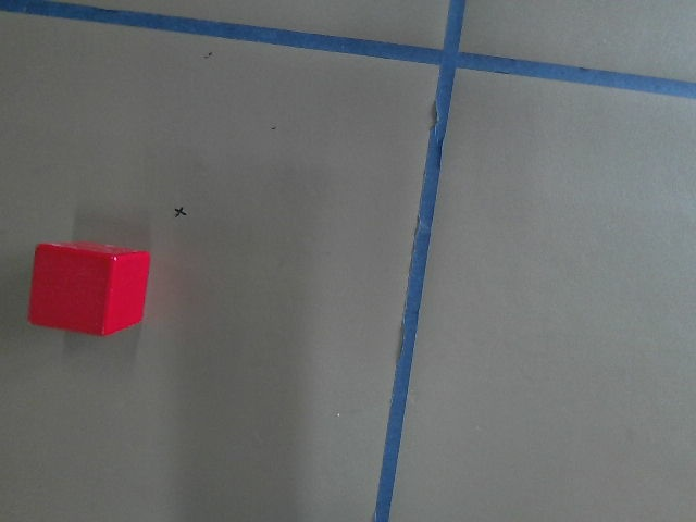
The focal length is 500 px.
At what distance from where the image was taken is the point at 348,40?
1.098 feet

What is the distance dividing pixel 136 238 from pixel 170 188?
0.042 m

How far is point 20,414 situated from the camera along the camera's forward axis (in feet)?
1.162

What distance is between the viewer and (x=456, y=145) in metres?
0.337

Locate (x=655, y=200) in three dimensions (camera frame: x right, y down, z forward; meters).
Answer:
(0.205, -0.039, 0.336)

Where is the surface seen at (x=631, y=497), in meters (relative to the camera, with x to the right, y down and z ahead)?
(0.195, 0.165, 0.346)

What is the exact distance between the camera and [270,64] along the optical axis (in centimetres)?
33.7

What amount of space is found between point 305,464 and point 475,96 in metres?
0.278

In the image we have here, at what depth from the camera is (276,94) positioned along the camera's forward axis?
0.338 metres

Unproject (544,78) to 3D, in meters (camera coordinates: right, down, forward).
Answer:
(0.129, -0.120, 0.333)

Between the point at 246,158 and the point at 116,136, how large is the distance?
9.0 centimetres

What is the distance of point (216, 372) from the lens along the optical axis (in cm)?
34.9

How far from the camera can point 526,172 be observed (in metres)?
0.337

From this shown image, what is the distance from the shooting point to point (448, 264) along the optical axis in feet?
1.120

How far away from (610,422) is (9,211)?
0.440m

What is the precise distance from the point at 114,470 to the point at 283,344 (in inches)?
5.93

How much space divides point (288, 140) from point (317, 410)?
186 mm

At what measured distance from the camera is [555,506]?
1.142 feet
